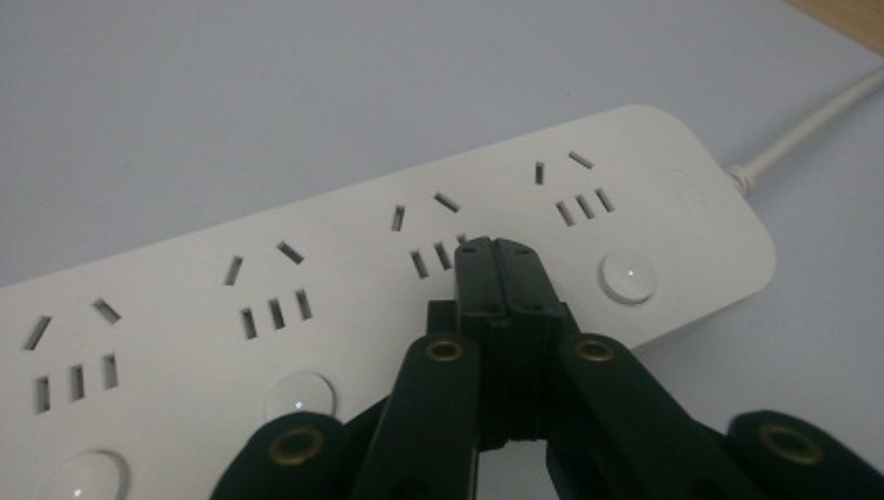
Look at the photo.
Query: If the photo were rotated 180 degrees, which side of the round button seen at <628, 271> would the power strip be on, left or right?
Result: right
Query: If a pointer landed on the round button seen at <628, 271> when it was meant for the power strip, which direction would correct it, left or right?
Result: left
